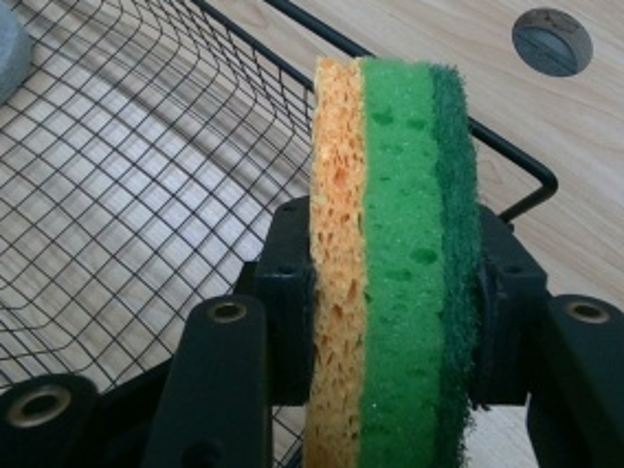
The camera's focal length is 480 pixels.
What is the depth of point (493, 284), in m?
0.075
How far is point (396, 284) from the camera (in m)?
0.072
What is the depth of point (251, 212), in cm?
23.3
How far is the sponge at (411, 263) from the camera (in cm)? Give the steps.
Actual size ≈ 2.5 cm
Opposite edges: (315, 261), (476, 266)
Size in the image = √((476 − 315)² + (266 − 261)²) = 161 px
Distance = focal length × actual size / size in the image = 480 × 2.5 / 161 = 7.5 cm
